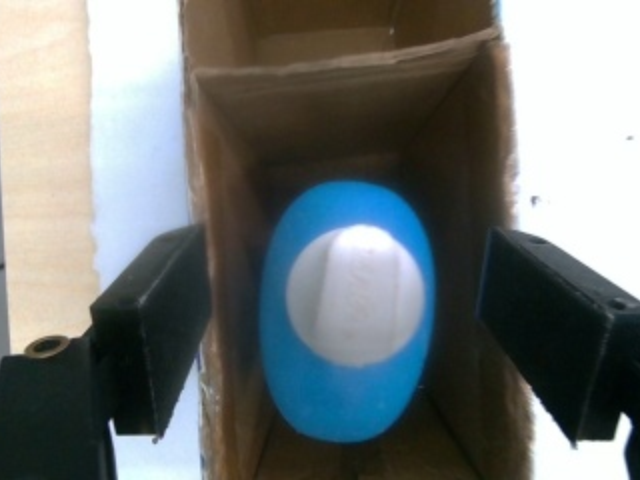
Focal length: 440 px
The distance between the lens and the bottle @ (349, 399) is 11 cm.
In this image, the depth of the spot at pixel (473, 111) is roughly 15 cm.
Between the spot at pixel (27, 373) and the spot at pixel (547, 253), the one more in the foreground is the spot at pixel (27, 373).
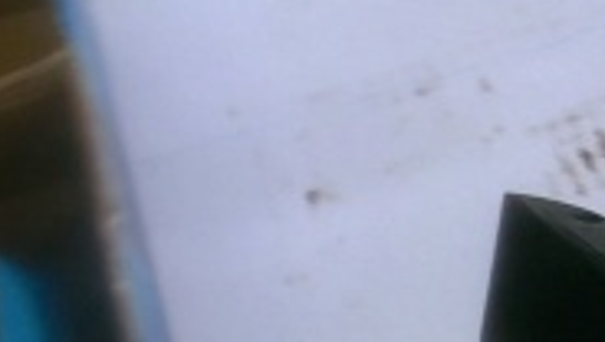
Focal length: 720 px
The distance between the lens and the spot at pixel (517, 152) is 37 cm.
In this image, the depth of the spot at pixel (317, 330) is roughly 34 cm.
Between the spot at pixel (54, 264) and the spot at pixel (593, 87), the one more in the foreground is the spot at pixel (54, 264).
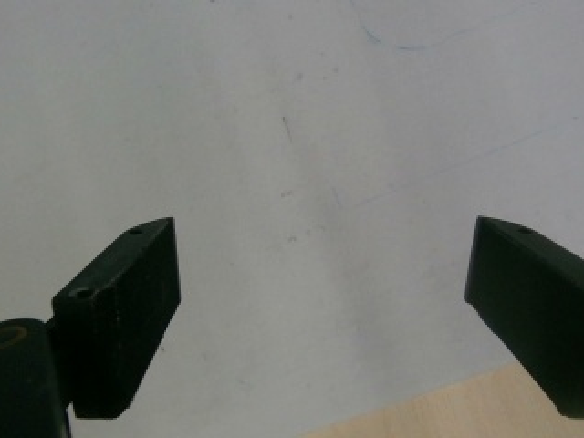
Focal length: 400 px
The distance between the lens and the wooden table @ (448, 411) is 24 cm.
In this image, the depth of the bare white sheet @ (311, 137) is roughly 24 cm.
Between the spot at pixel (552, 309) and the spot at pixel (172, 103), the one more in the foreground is the spot at pixel (552, 309).
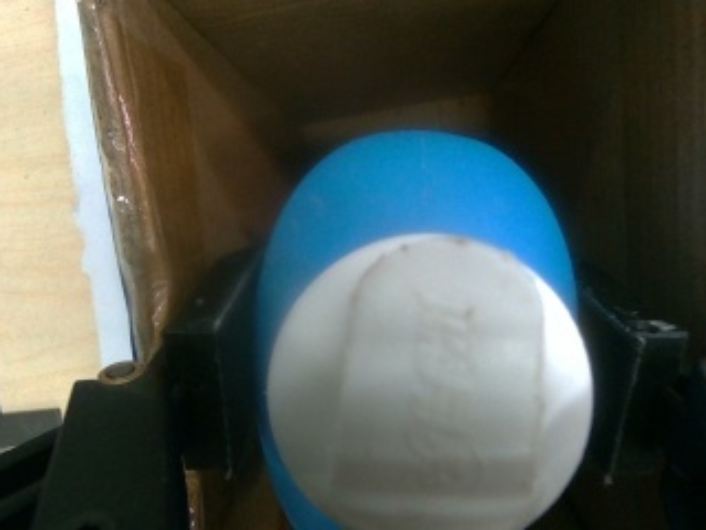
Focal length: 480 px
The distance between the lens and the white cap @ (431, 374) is 6 cm.
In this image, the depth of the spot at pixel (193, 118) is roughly 11 cm.
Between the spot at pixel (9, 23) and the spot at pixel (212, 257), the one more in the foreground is the spot at pixel (212, 257).
